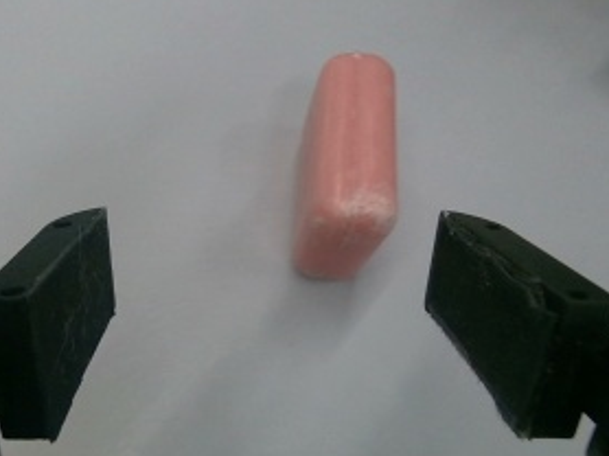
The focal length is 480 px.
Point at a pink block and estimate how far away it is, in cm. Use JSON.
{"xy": [347, 167], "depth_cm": 15.9}
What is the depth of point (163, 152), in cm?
22.3
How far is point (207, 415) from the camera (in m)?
0.175
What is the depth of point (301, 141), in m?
0.225
